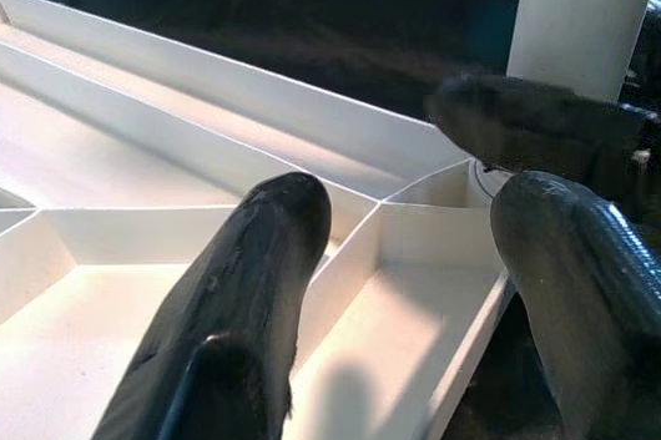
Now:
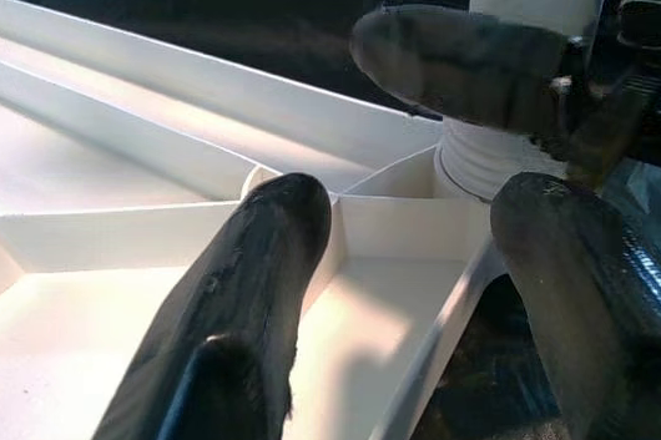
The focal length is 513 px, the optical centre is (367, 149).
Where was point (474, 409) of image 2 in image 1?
[504, 411]
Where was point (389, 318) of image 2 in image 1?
[422, 320]
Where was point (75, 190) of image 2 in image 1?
[121, 188]
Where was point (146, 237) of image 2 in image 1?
[194, 234]
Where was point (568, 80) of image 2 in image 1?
moved
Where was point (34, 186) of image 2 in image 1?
[82, 183]
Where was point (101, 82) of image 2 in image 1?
[143, 87]
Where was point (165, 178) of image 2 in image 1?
[206, 180]
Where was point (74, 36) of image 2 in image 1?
[119, 42]
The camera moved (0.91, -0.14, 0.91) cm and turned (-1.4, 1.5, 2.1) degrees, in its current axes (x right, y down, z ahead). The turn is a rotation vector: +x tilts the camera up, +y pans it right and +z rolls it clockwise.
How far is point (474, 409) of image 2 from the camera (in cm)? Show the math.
In image 1: (504, 411)
Lens distortion: small
With the camera's turn undone = (504, 411) rotated by (1.4, -1.5, -2.1) degrees = (497, 389)
Parallax in x = 497 − 474 = 23 px
Pixels from centre = 497 − 367 = 130 px
Depth = (focal length × move right − pixels from centre × move ahead) ÷ parallax = (513 × 0.91 − 130 × 0.91) ÷ 23 = (466.83 − 118.3) ÷ 23 = 348.53 ÷ 23 = 15.2 cm
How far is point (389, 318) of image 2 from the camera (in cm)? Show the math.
In image 1: (422, 320)
Lens distortion: small
With the camera's turn undone = (422, 320) rotated by (1.4, -1.5, -2.1) degrees = (414, 304)
Parallax in x = 414 − 389 = 25 px
Pixels from centre = 414 − 367 = 47 px
Depth = (focal length × move right − pixels from centre × move ahead) ÷ parallax = (513 × 0.91 − 47 × 0.91) ÷ 25 = (466.83 − 42.77) ÷ 25 = 424.06 ÷ 25 = 17.0 cm
